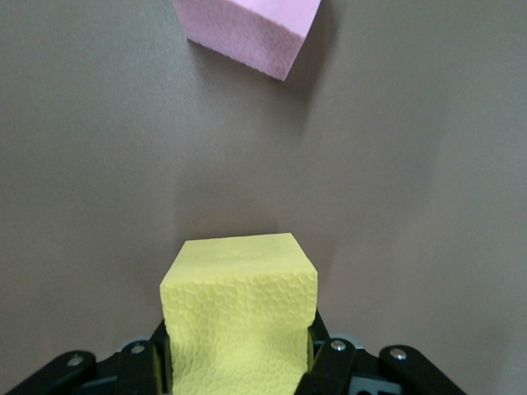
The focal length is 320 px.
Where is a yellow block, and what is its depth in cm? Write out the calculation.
Pixel: (239, 295)
Opposite edges: (164, 314), (314, 314)
Size in pixels = 314 − 164 = 150 px
Physical size ≈ 5.6 cm
Distance = focal length × physical size / size in pixels = 320 × 5.6 / 150 = 11.9 cm
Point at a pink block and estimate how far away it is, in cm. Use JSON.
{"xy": [260, 33], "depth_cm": 13.9}
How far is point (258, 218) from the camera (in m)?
0.190
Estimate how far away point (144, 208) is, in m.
0.184
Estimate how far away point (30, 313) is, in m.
0.183
